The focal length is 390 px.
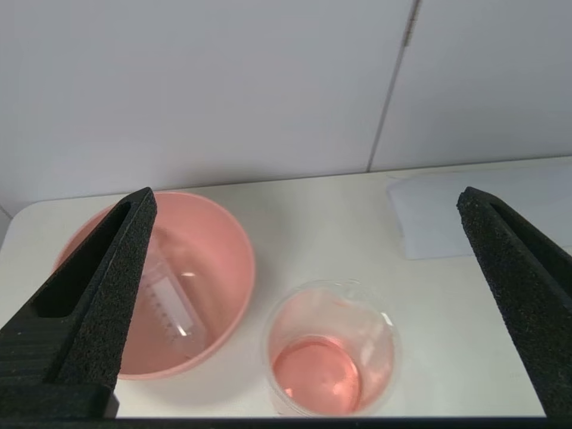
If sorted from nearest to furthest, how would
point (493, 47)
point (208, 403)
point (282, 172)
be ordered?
point (208, 403) → point (493, 47) → point (282, 172)

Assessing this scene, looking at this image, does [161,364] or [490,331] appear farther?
[490,331]

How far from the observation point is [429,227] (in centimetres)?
39.2

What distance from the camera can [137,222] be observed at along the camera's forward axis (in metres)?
0.103

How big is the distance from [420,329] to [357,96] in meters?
0.215

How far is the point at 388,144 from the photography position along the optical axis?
41.0cm

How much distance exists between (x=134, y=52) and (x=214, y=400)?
0.276 m

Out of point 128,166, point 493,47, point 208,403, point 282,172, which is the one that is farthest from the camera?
point 282,172

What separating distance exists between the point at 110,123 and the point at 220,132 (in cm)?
9.7

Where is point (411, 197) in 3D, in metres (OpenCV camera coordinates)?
(0.134, -0.018, 0.414)

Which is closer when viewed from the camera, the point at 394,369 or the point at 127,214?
the point at 127,214

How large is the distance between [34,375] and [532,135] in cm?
49.1

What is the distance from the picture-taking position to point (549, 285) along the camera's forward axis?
80 mm

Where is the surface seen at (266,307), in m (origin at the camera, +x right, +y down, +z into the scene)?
(-0.018, 0.083, 0.346)

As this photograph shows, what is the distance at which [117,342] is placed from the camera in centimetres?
8.8

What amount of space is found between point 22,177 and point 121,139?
11.1 centimetres

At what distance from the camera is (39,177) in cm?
37.0

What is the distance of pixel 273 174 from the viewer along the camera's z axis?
0.424 metres

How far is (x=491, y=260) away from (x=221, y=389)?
0.862ft

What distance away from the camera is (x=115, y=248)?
0.088 metres

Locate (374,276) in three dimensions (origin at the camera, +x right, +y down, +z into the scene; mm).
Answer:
(83, 59, 364)

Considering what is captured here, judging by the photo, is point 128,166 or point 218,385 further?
point 128,166

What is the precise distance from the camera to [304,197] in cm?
41.7
